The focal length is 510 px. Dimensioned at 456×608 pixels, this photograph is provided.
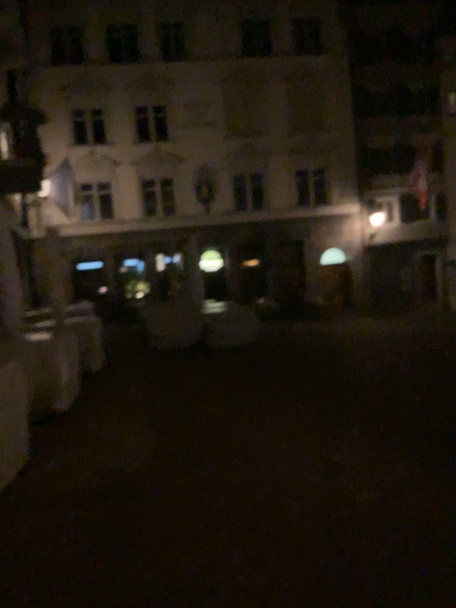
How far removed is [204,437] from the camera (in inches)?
192

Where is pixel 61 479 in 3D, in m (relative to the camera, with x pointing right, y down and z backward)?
(-1.26, 1.40, -3.94)

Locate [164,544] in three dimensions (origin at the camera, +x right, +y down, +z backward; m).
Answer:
(-0.37, 1.43, -2.98)

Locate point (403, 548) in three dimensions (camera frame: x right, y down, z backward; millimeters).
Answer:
(1009, 1434, -2938)

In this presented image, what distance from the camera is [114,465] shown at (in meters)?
4.19

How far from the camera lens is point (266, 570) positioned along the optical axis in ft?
8.89

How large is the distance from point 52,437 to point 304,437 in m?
2.41

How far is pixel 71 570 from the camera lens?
8.97 feet

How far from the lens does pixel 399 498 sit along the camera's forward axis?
143 inches

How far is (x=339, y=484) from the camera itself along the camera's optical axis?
3.85 meters

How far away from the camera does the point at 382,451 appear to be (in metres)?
4.58

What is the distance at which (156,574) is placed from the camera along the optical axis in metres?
2.67

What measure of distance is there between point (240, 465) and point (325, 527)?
113cm

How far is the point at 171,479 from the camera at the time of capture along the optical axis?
3895 mm
